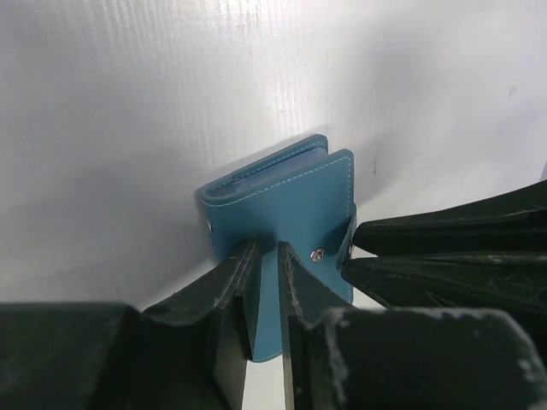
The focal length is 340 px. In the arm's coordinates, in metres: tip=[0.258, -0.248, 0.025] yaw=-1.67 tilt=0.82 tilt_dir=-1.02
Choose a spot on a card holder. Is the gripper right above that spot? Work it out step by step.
Card holder: pixel (291, 196)
Going straight down, the gripper lands at: (239, 229)
Gap right in the picture ≈ 0.019 m
Gap up in the picture ≈ 0.017 m
Picture right, in the arm's axes = (cos(yaw), sin(yaw)) = (cos(-1.67), sin(-1.67)) = (-0.099, -0.995)
Picture up, in the arm's axes = (-sin(yaw), cos(yaw)) = (0.995, -0.099)
Move = gap right · picture right + gap up · picture up = 0.019 · (-0.099, -0.995) + 0.017 · (0.995, -0.099) = (0.015, -0.021) m
New position = tip + move = (0.258, -0.248) + (0.015, -0.021) = (0.273, -0.269) m
Length of the move = √(0.015² + (-0.021)²) = 0.026 m
Lined up (within 0.02 m)? 0.026 ≥ 0.02, so no
